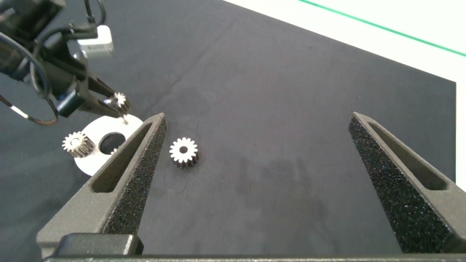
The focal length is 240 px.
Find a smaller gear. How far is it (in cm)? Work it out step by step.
Position in the image: (183, 151)
Edge pixels: (181, 139), (186, 166)
Span in pixels = sqrt((186 - 181)**2 + (166 - 139)**2) = 27 px
Actual span ~ 5.1 cm
Distance = focal length * actual span / span in pixels = 240 * 5.1 / 27 = 45.3 cm
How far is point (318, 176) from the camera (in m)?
0.453
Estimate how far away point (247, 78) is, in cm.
57.1
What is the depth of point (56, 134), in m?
0.468
